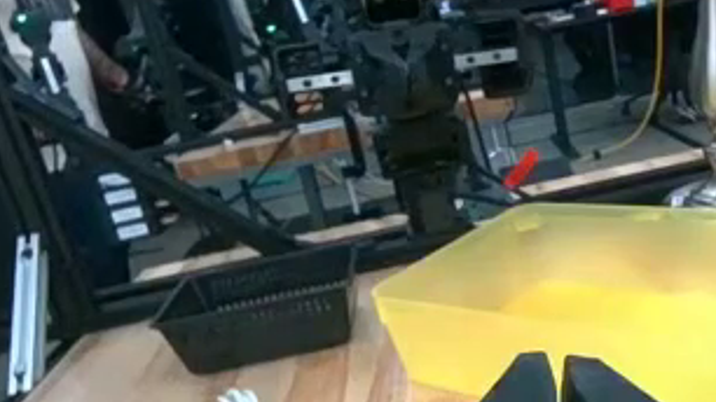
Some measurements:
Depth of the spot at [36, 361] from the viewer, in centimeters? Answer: 71.3 cm from the camera.
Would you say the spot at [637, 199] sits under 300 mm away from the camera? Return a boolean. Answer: False
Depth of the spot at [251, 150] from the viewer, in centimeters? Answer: Estimated at 178.8 cm.
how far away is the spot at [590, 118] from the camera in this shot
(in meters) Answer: Roughly 4.858 m.
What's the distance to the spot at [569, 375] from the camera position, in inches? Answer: Somewhere near 3.7 in.
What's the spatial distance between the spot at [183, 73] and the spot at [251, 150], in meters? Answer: Around 0.644 m, point to point.
